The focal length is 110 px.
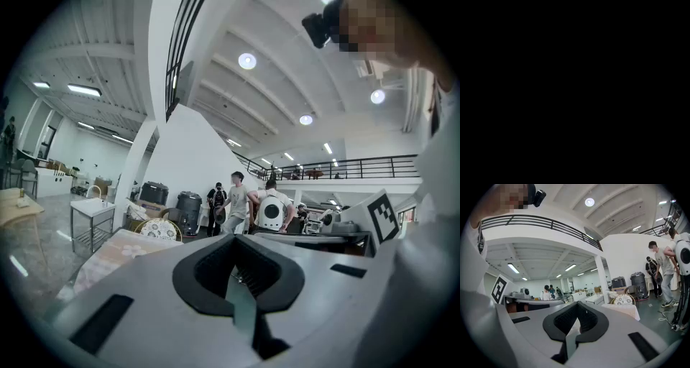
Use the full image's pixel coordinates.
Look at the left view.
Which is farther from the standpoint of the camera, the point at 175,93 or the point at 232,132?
the point at 232,132

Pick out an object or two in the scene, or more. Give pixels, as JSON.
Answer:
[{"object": "table", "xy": [118, 253]}]

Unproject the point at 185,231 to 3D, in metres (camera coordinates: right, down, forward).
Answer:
(-1.084, 1.147, 2.292)

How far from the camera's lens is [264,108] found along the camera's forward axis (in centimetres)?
505.5

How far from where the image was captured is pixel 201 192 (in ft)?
10.507

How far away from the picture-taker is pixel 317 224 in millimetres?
3562

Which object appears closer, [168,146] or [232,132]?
[168,146]

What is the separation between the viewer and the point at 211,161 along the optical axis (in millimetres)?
3404

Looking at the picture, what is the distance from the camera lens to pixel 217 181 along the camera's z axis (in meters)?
3.508

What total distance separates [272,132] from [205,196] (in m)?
6.114

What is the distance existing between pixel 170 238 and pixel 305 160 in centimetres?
927.1

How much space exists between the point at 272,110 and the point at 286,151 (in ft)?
8.920

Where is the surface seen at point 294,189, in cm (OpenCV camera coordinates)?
(302.2, 32.1, 475.0)

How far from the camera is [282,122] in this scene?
5662mm

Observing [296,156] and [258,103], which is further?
[296,156]

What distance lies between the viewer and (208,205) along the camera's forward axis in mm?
3330

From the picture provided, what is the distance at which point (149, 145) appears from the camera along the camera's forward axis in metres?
4.082

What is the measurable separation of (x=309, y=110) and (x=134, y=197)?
8.221 metres
